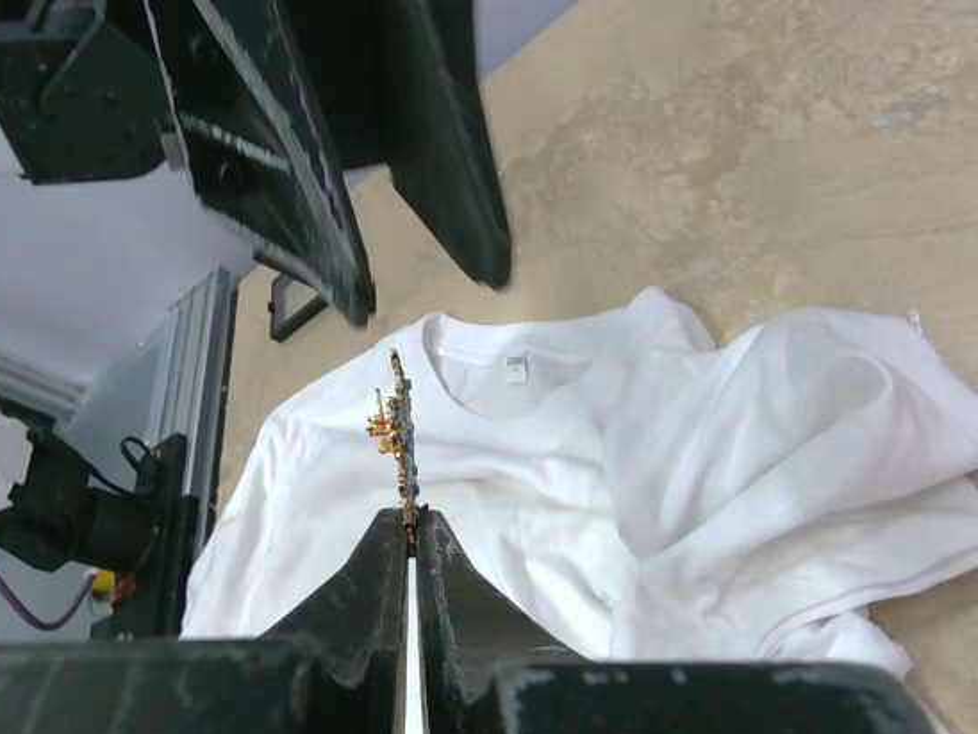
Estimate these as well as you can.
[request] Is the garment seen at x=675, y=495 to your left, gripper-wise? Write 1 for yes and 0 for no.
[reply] 0
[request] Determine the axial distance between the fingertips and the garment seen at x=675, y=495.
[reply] ~6.8 centimeters
